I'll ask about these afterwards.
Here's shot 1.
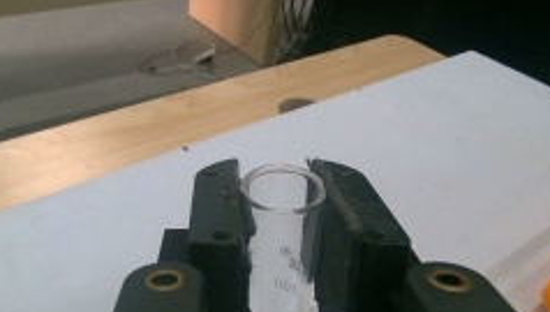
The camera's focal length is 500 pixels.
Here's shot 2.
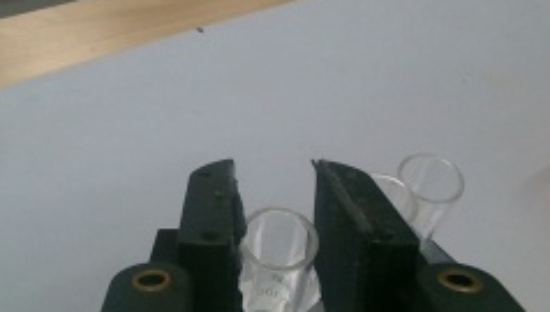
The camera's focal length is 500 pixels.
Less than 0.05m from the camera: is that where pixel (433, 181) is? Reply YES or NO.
NO
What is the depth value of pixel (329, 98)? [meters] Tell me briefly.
Somewhere near 0.318m.
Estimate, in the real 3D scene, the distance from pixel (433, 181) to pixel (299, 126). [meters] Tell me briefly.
0.193m
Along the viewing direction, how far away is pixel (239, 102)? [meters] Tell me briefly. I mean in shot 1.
Roughly 0.491m.
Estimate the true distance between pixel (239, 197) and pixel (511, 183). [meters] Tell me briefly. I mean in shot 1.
Estimated: 0.372m.
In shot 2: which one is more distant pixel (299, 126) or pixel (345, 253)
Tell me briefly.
My answer is pixel (299, 126).
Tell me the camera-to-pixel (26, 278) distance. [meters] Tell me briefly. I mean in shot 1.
The depth is 0.264m.
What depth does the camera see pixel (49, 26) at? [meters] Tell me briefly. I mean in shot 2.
I'd say 0.359m.
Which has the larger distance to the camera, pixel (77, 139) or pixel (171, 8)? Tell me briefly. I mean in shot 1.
Looks like pixel (171, 8).
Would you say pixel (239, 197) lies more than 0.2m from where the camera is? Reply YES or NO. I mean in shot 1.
NO
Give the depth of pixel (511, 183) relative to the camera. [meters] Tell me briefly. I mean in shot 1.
Roughly 0.412m.
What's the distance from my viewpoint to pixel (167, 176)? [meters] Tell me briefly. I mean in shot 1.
Approximately 0.355m.
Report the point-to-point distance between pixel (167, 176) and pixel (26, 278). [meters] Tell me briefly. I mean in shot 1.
Roughly 0.122m.
